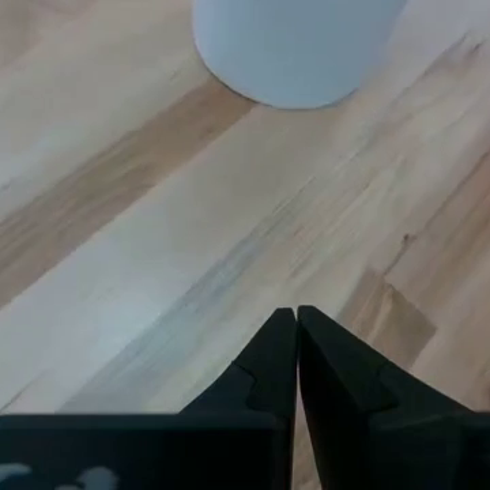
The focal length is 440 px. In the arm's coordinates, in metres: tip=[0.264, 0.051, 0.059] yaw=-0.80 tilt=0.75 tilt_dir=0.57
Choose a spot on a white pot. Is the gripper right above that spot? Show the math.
White pot: pixel (291, 49)
Going straight down, the gripper lands at: (251, 363)
Offset right in the image ≈ 0.012 m
Offset up in the image ≈ 0.123 m
Image right, in the arm's axes = (cos(yaw), sin(yaw)) = (cos(-0.80), sin(-0.80)) = (0.697, -0.717)
Image up, in the arm's axes = (-sin(yaw), cos(yaw)) = (0.717, 0.697)
Move = offset right × image right + offset up × image up = 0.012 × (0.697, -0.717) + 0.123 × (0.717, 0.697) = (0.097, 0.077) m
Goal = tip + move = (0.264, 0.051) + (0.097, 0.077) = (0.361, 0.128) m
Distance to move = √(0.097² + 0.077²) = 0.124 m
Lined up (within 0.02 m)? 0.124 ≥ 0.02, so no
